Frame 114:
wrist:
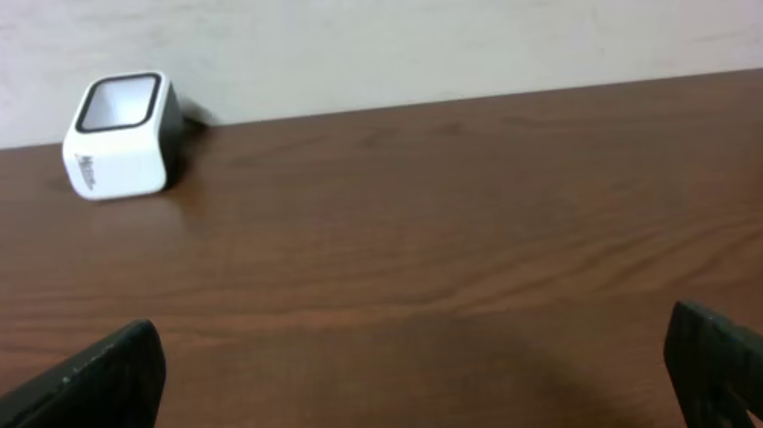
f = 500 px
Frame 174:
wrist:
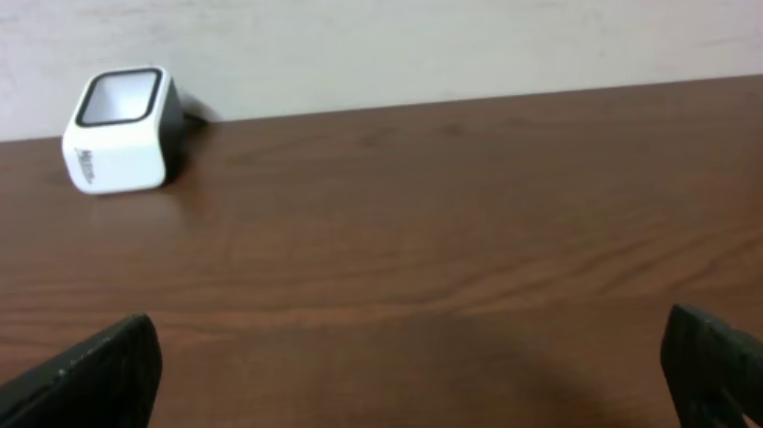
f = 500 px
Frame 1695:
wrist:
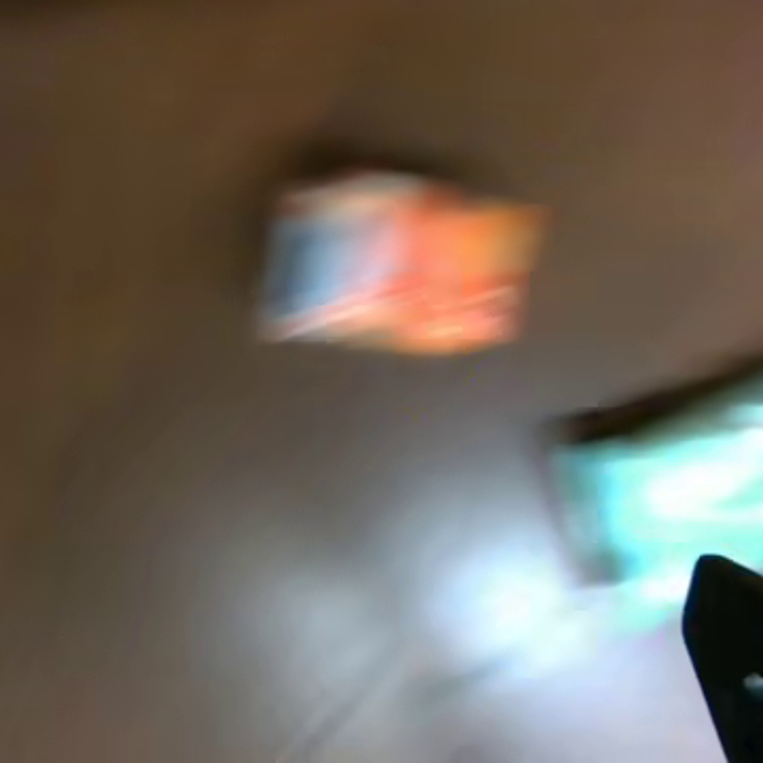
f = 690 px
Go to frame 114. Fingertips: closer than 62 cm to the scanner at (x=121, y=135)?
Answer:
yes
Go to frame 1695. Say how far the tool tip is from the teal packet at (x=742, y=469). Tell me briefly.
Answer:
The distance from the fingertips to the teal packet at (x=742, y=469) is 26.0 cm.
